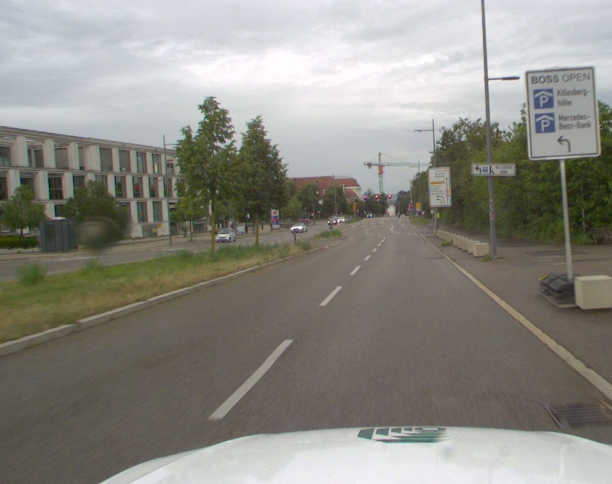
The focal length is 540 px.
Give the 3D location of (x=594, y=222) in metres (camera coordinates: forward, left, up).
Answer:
(21.40, -12.35, 0.81)

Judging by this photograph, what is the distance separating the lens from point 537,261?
16263mm

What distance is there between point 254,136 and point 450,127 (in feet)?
134

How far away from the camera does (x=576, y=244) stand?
68.1 ft

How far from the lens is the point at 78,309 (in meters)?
9.89

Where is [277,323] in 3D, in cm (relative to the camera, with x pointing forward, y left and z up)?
(865, 37, -123)

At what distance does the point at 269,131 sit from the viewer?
99.1 ft

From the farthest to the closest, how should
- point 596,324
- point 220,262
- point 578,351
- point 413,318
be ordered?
point 220,262
point 413,318
point 596,324
point 578,351

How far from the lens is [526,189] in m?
29.6

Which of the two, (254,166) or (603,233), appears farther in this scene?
(254,166)

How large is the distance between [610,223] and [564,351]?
716 inches

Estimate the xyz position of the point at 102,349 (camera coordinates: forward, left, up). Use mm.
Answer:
(7530, 2494, -1346)

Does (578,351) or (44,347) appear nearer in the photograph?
(578,351)

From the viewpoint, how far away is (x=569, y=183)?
72.6 feet

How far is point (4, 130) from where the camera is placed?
226ft

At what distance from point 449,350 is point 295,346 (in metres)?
1.95

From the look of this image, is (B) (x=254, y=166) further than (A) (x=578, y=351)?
Yes

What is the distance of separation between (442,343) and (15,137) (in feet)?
241

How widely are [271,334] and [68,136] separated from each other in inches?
3070

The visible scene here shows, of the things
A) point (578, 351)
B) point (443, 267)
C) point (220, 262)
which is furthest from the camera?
point (220, 262)

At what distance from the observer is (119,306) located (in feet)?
34.3

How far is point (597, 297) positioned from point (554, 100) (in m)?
3.56

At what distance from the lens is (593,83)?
29.0 feet
